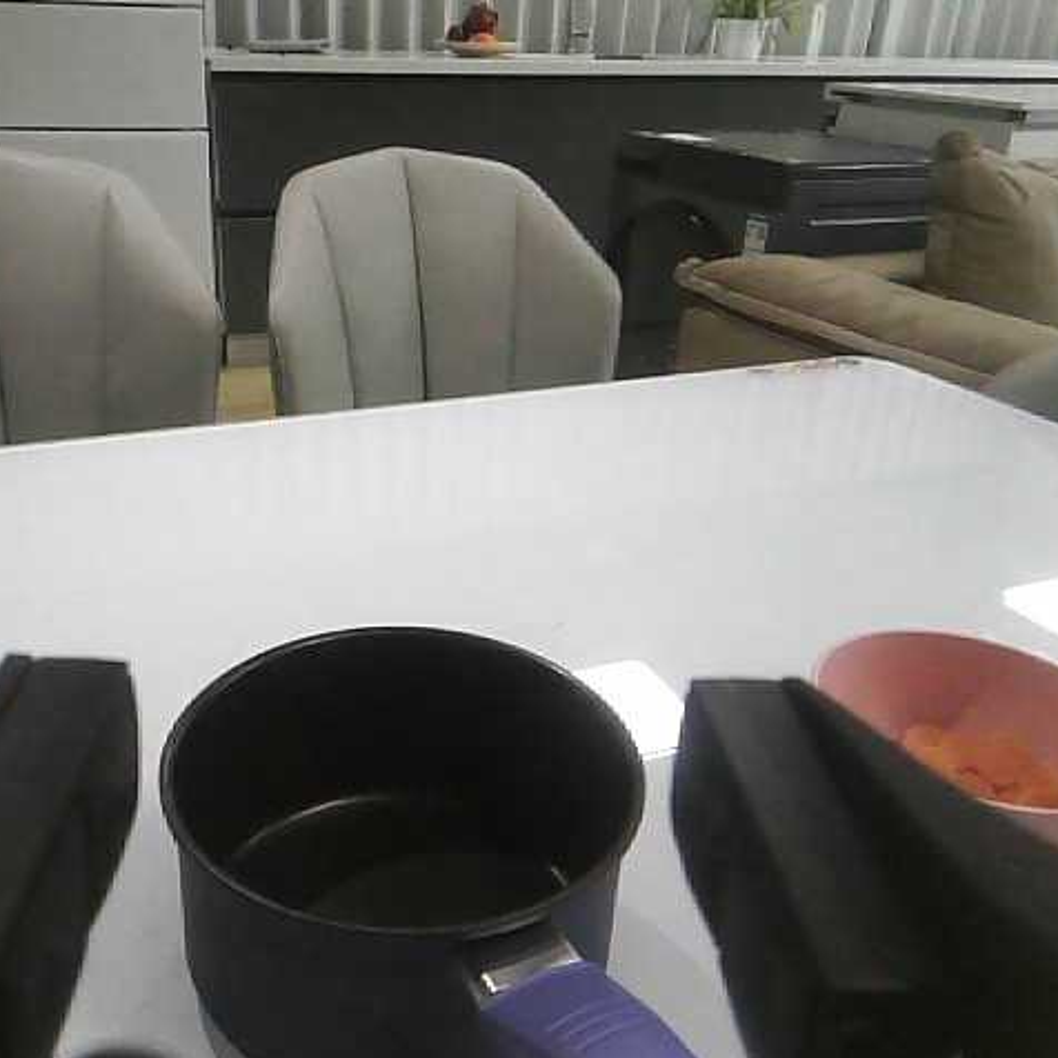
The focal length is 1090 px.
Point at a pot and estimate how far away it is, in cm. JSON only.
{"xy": [401, 805], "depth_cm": 47.8}
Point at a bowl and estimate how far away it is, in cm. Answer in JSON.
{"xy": [901, 679], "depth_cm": 52.4}
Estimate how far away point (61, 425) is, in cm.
126.3
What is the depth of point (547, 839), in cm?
44.3
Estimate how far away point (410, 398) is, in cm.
140.1
